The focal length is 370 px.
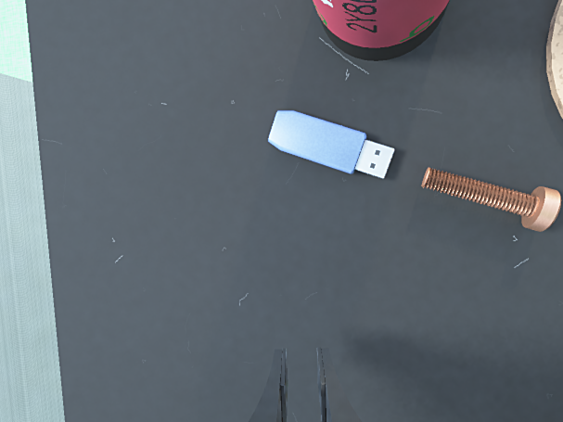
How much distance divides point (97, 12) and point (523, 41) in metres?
0.180

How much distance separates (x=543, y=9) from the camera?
0.127m

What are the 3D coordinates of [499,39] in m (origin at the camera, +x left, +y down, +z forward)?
(-0.079, -0.062, 0.131)

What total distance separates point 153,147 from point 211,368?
0.107m

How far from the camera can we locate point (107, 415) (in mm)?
191

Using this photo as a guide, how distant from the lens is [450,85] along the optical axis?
0.137m

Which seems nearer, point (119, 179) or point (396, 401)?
point (396, 401)

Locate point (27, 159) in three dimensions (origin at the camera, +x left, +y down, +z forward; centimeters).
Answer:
(35.2, -7.1, 51.6)

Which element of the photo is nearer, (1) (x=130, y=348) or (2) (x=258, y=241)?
(2) (x=258, y=241)

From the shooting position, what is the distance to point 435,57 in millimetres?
137

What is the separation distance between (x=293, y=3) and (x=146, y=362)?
0.178 metres

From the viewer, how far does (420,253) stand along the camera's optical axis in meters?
0.144

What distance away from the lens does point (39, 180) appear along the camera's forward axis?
533mm

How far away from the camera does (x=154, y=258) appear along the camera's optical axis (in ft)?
0.578

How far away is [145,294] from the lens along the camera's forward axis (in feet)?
0.587

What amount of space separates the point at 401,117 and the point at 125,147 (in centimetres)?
12.5

